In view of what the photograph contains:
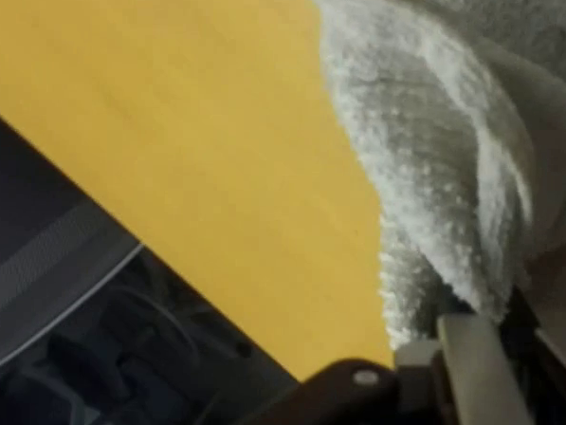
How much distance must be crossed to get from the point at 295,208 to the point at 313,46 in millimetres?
126

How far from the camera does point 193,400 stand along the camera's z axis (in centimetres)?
331.0

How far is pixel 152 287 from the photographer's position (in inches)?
120.80

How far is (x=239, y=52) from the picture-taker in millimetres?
377

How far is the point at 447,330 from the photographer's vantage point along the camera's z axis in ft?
0.437

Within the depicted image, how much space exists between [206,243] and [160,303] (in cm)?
259.8

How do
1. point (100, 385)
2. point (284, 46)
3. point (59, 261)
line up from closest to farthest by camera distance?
point (284, 46) < point (59, 261) < point (100, 385)

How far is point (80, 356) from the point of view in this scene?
10.237ft

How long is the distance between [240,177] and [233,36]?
0.356 ft

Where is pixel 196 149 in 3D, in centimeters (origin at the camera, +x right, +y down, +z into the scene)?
(-5.5, -4.1, 46.3)

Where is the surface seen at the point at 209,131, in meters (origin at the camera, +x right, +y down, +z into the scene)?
(-0.045, -0.050, 0.442)

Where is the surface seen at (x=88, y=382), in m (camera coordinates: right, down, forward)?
(-0.841, 0.745, 3.119)

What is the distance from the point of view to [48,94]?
0.539 m

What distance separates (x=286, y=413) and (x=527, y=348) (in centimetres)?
5.7

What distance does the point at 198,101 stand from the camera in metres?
0.427

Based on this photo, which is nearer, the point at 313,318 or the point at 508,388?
the point at 508,388

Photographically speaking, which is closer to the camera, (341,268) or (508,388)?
(508,388)

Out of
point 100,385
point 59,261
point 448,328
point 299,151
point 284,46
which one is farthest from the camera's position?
point 100,385

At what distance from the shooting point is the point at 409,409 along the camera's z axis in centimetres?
11.6

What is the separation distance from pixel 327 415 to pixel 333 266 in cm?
35.2

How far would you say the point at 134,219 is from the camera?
59.5 cm

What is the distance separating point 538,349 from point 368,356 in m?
0.383

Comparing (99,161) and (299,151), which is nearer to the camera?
(299,151)
